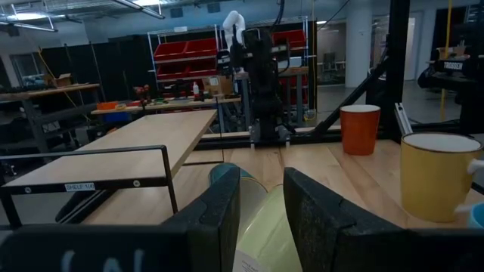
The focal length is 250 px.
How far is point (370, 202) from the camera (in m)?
0.431
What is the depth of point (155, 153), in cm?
34.3
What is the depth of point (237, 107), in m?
3.192
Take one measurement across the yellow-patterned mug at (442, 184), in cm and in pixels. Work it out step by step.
True size ≈ 13.7 cm
Edges: (442, 133), (442, 221)
Size in pixels = 221 − 133 = 88 px
